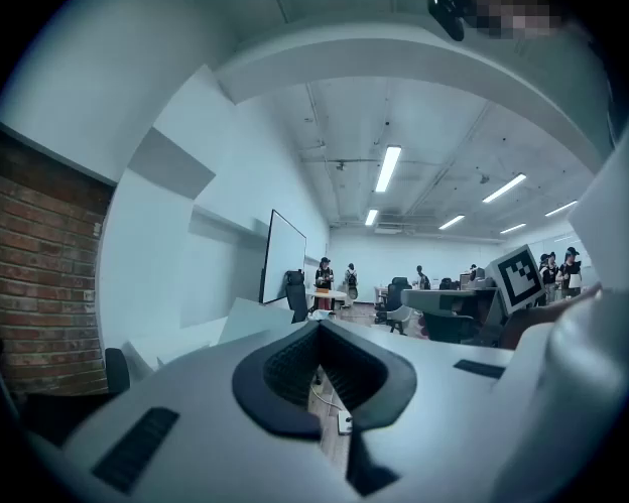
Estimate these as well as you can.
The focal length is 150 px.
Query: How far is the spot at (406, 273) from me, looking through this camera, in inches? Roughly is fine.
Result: roughly 198 in
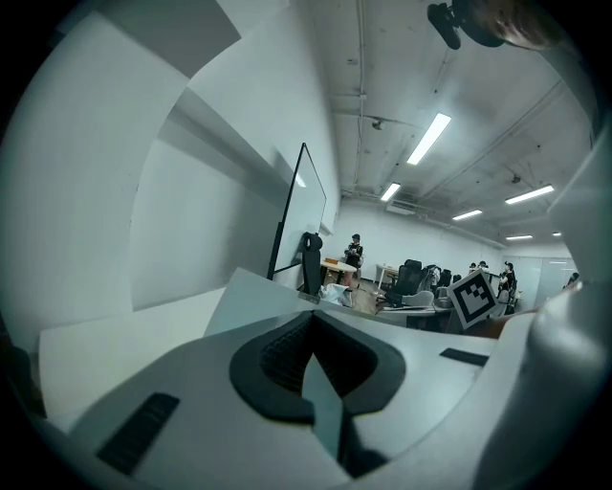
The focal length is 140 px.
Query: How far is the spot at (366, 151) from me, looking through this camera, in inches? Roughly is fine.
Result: roughly 112 in
